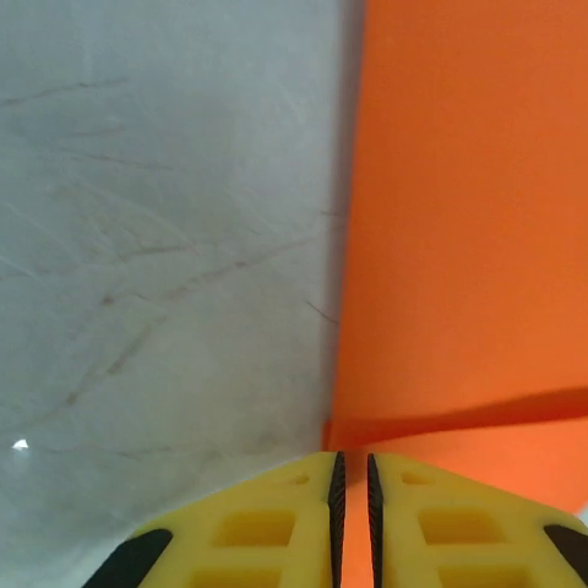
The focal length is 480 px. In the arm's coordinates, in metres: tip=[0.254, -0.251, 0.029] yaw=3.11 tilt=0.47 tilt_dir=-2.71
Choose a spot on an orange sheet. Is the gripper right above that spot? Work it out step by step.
Orange sheet: pixel (553, 150)
Going straight down, the gripper lands at: (333, 447)
Error right in the image ≈ 0.052 m
Error up in the image ≈ 0.062 m
Image right, in the arm's axes = (cos(yaw), sin(yaw)) = (cos(3.11), sin(3.11)) = (-1.000, 0.032)
Image up, in the arm's axes = (-sin(yaw), cos(yaw)) = (-0.032, -1.000)
Move = error right × image right + error up × image up = 0.052 × (-1.000, 0.032) + 0.062 × (-0.032, -1.000) = (-0.054, -0.060) m
New position = tip + move = (0.254, -0.251) + (-0.054, -0.060) = (0.200, -0.311) m
Length of the move = √((-0.054)² + (-0.060)²) = 0.081 m
Lined up (within 0.02 m)? 0.081 ≥ 0.02, so no
